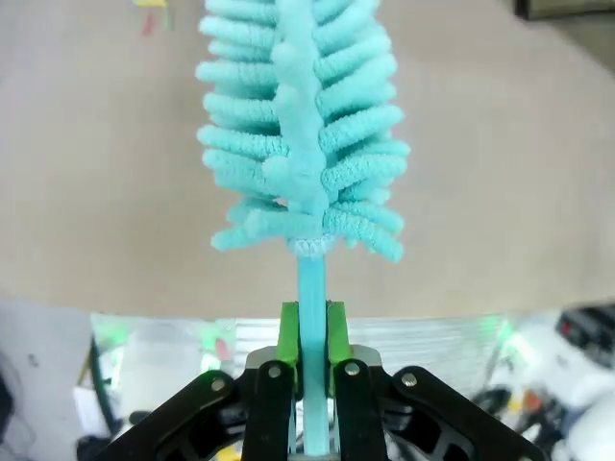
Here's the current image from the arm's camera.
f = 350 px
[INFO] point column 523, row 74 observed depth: 343 millimetres
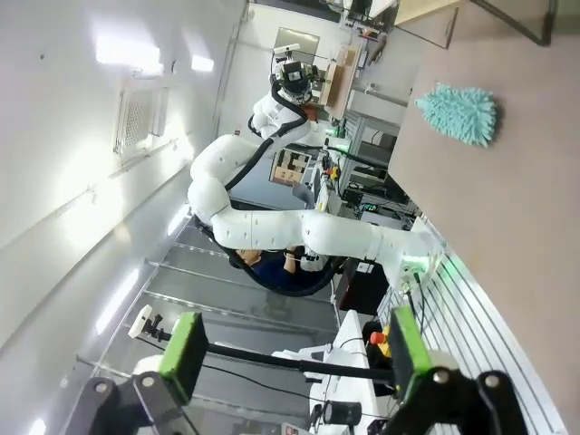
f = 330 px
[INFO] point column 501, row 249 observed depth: 443 millimetres
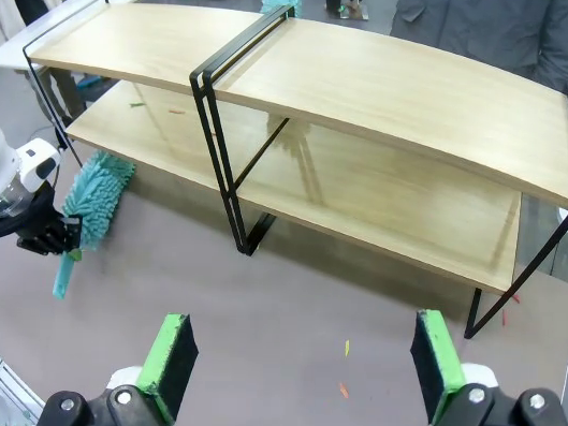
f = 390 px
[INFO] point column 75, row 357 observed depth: 571 millimetres
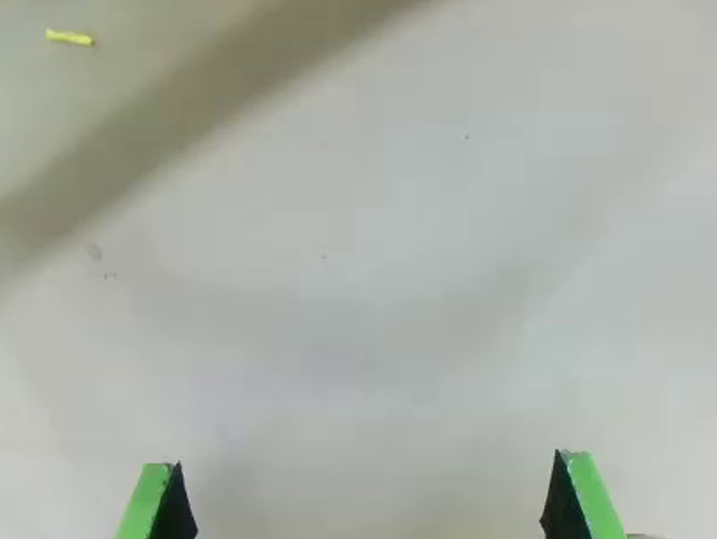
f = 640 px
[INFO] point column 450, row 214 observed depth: 240 millimetres
